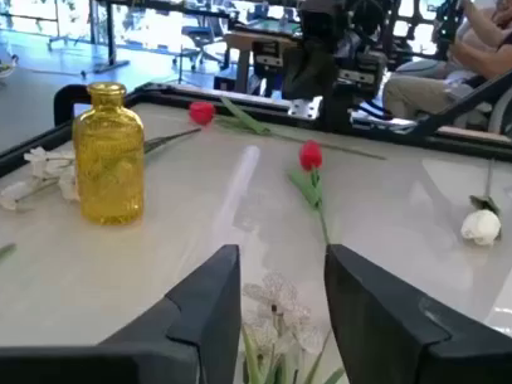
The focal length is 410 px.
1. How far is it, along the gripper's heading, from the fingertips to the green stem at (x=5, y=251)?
About 0.215 metres
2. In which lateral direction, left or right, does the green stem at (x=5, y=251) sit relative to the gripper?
Left
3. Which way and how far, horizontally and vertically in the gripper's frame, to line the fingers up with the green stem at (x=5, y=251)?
Left 0.218 metres, then down 0.110 metres
